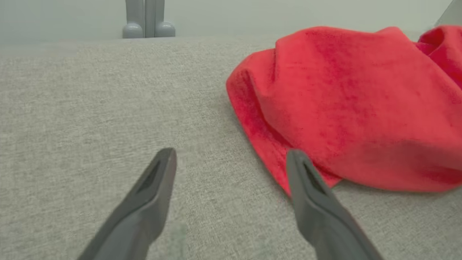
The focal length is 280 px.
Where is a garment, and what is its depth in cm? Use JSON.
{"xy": [398, 107], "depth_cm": 15.5}
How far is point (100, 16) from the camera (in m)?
0.512
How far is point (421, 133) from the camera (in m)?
0.153
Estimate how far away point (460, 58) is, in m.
0.170
